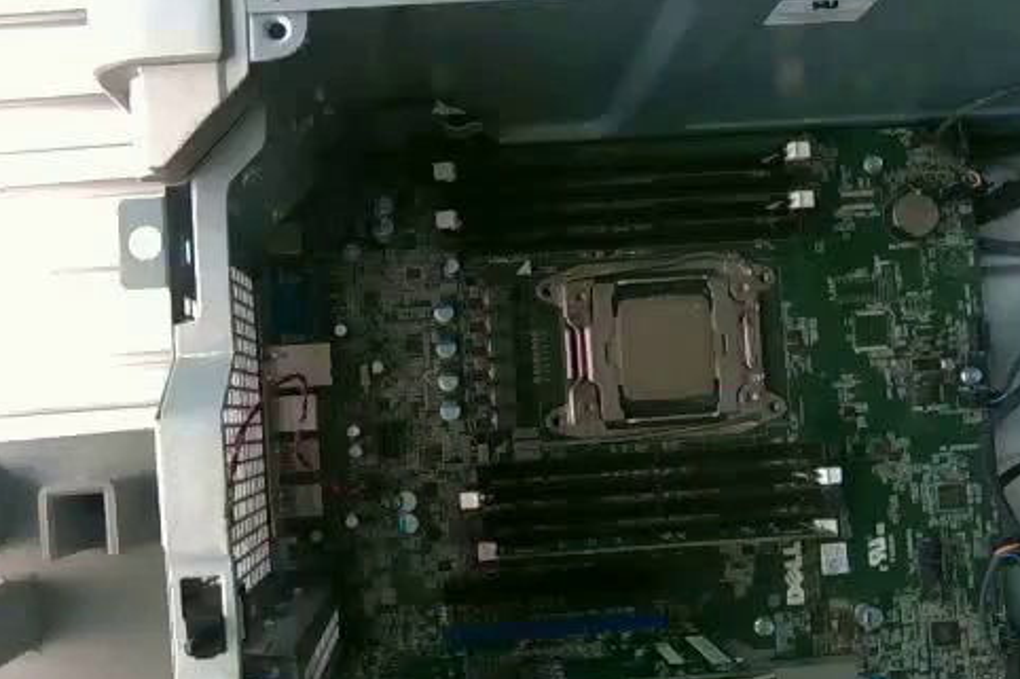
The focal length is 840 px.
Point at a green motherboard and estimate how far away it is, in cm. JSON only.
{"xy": [669, 510], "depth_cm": 35.5}
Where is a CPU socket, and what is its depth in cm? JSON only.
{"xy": [661, 331], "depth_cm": 35.3}
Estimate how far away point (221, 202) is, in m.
0.22
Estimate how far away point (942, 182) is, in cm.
36.4
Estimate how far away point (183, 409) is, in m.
0.21
